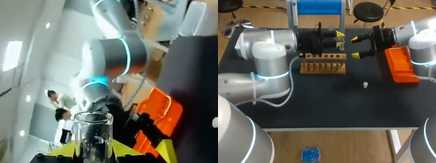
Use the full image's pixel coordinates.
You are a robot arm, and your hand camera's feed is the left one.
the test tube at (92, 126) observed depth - 0.3 ft
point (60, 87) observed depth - 17.2 ft
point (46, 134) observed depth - 17.7 ft
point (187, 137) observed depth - 1.2 ft
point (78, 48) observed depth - 16.6 ft
